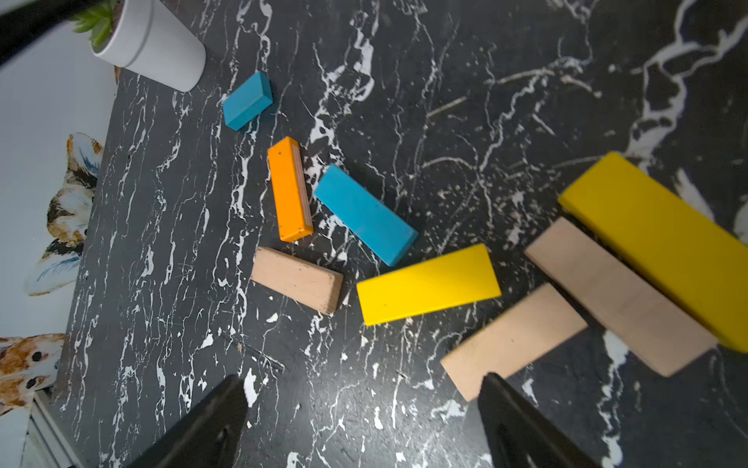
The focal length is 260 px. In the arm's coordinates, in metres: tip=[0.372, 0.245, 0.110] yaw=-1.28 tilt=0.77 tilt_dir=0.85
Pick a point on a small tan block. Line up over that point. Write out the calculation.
Small tan block: at (305, 281)
Where the gripper would land: (429, 338)
Error right in the picture ≈ -0.097 m
Error up in the picture ≈ 0.035 m
Picture right, in the arm's axes = (cos(yaw), sin(yaw)) = (cos(-1.28), sin(-1.28)) = (0.287, -0.958)
Picture up, in the arm's axes = (-sin(yaw), cos(yaw)) = (0.958, 0.287)
Move = error right × picture right + error up × picture up = -0.097 × (0.287, -0.958) + 0.035 × (0.958, 0.287) = (0.006, 0.103) m
Goal = tip + move = (0.372, 0.245) + (0.006, 0.103) = (0.378, 0.348) m
Length of the move = √(0.006² + 0.103²) = 0.103 m
Lined up to begin with (within 0.02 m)? 0.103 ≥ 0.02, so no
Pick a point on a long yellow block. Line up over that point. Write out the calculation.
Long yellow block: at (453, 280)
Where the gripper would land: (429, 338)
Error right in the picture ≈ 0.020 m
Error up in the picture ≈ 0.037 m
Picture right, in the arm's axes = (cos(yaw), sin(yaw)) = (cos(-1.28), sin(-1.28)) = (0.287, -0.958)
Picture up, in the arm's axes = (-sin(yaw), cos(yaw)) = (0.958, 0.287)
Move = error right × picture right + error up × picture up = 0.020 × (0.287, -0.958) + 0.037 × (0.958, 0.287) = (0.041, -0.009) m
Goal = tip + move = (0.372, 0.245) + (0.041, -0.009) = (0.413, 0.236) m
Length of the move = √(0.041² + (-0.009)²) = 0.042 m
Lined up to begin with (within 0.02 m)? 0.042 ≥ 0.02, so no
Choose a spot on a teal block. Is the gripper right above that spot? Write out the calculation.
Teal block: at (250, 100)
Where the gripper would land: (429, 338)
Error right in the picture ≈ -0.174 m
Error up in the picture ≈ 0.211 m
Picture right, in the arm's axes = (cos(yaw), sin(yaw)) = (cos(-1.28), sin(-1.28)) = (0.287, -0.958)
Picture up, in the arm's axes = (-sin(yaw), cos(yaw)) = (0.958, 0.287)
Move = error right × picture right + error up × picture up = -0.174 × (0.287, -0.958) + 0.211 × (0.958, 0.287) = (0.152, 0.227) m
Goal = tip + move = (0.372, 0.245) + (0.152, 0.227) = (0.524, 0.472) m
Length of the move = √(0.152² + 0.227²) = 0.273 m
Lined up (within 0.02 m)? 0.273 ≥ 0.02, so no
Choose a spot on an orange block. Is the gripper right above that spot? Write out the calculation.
Orange block: at (284, 158)
Where the gripper would land: (429, 338)
Error right in the picture ≈ -0.125 m
Error up in the picture ≈ 0.141 m
Picture right, in the arm's axes = (cos(yaw), sin(yaw)) = (cos(-1.28), sin(-1.28)) = (0.287, -0.958)
Picture up, in the arm's axes = (-sin(yaw), cos(yaw)) = (0.958, 0.287)
Move = error right × picture right + error up × picture up = -0.125 × (0.287, -0.958) + 0.141 × (0.958, 0.287) = (0.099, 0.160) m
Goal = tip + move = (0.372, 0.245) + (0.099, 0.160) = (0.471, 0.405) m
Length of the move = √(0.099² + 0.160²) = 0.188 m
Lined up (within 0.02 m)? 0.188 ≥ 0.02, so no
